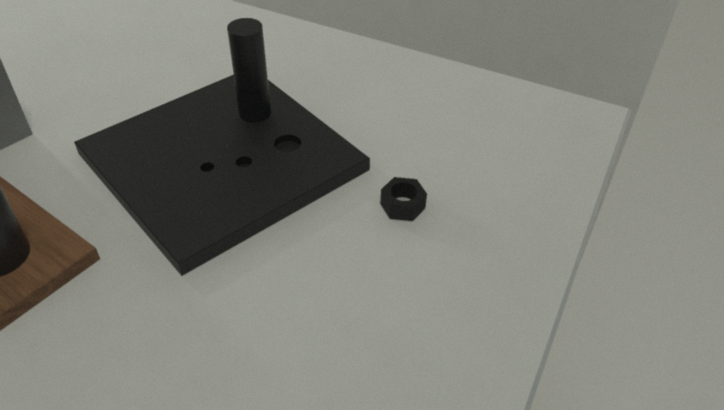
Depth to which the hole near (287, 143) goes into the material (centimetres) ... 0.4
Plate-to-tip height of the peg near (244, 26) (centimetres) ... 5.2
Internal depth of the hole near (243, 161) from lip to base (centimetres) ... 0.5
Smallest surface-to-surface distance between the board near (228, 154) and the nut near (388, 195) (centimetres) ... 2.0
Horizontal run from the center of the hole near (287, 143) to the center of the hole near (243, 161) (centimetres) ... 2.5
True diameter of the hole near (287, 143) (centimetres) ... 1.4
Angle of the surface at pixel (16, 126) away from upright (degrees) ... 0
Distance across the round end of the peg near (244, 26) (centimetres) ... 1.7
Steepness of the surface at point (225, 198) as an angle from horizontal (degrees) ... 0
